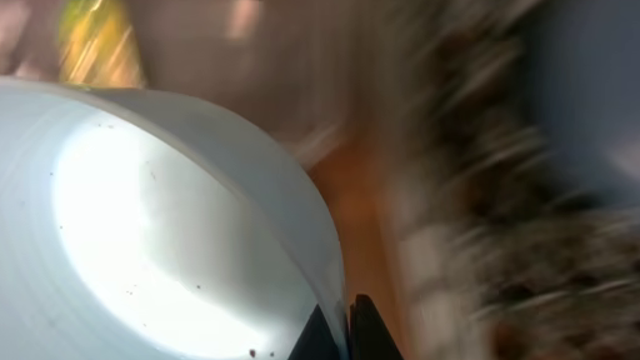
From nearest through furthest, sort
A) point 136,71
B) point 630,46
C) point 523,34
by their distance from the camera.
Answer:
point 630,46
point 523,34
point 136,71

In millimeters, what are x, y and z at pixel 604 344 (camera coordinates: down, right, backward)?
(125, 216, -296)

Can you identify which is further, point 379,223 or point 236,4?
point 236,4

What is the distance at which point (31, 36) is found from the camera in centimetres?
33.3

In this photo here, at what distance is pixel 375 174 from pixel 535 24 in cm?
15.1

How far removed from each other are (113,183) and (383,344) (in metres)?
0.098

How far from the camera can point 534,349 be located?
29.6 cm

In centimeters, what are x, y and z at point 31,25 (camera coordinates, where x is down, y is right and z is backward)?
(-12.4, -23.2, -33.4)

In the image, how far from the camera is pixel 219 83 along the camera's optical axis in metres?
0.332

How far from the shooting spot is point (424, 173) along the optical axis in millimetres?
315

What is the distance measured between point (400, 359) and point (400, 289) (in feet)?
0.821

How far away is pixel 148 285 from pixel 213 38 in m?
0.256

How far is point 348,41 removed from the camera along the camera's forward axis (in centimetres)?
34.0

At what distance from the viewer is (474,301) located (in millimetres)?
298

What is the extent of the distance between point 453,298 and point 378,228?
0.076 meters

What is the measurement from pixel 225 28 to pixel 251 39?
2.4 centimetres

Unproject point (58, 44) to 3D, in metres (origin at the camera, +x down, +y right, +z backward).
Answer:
(-0.109, -0.210, -0.332)

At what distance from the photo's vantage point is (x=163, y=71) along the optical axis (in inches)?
13.06

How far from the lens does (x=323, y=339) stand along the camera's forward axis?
72 mm

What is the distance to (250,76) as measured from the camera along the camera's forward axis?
334 millimetres

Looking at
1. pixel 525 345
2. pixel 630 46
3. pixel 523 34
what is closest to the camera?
pixel 630 46

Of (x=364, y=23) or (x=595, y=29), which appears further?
(x=364, y=23)

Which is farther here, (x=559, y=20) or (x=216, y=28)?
(x=216, y=28)
